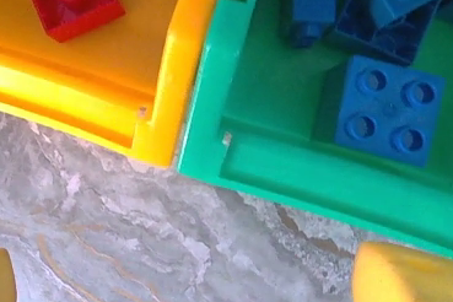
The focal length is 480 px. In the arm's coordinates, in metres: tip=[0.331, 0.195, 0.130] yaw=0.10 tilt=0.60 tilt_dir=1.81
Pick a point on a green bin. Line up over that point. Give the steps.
Green bin: at (336, 173)
Spot straight below the gripper: (208, 211)
Gap right in the image ≈ 0.045 m
Gap up in the image ≈ 0.016 m
Image right, in the arm's axes = (cos(yaw), sin(yaw)) = (cos(0.10), sin(0.10)) = (0.995, 0.100)
Image up, in the arm's axes = (-sin(yaw), cos(yaw)) = (-0.100, 0.995)
Move = gap right * image right + gap up * image up = 0.045 * (0.995, 0.100) + 0.016 * (-0.100, 0.995) = (0.043, 0.020) m
Target = tip + move = (0.331, 0.195) + (0.043, 0.020) = (0.374, 0.215) m
Distance to move = sqrt(0.043^2 + 0.020^2) = 0.047 m
Lined up before moving (within 0.02 m)? 0.047 >= 0.02, so no
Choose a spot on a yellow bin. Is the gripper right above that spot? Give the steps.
Yellow bin: at (30, 69)
Spot straight below the gripper: (208, 211)
Gap right in the image ≈ -0.060 m
Gap up in the image ≈ 0.054 m
Image right, in the arm's axes = (cos(yaw), sin(yaw)) = (cos(0.10), sin(0.10)) = (0.995, 0.100)
Image up, in the arm's axes = (-sin(yaw), cos(yaw)) = (-0.100, 0.995)
Move = gap right * image right + gap up * image up = -0.060 * (0.995, 0.100) + 0.054 * (-0.100, 0.995) = (-0.065, 0.048) m
Target = tip + move = (0.331, 0.195) + (-0.065, 0.048) = (0.266, 0.243) m
Distance to move = sqrt((-0.065)^2 + 0.048^2) = 0.081 m
Lined up (within 0.02 m)? 0.081 >= 0.02, so no
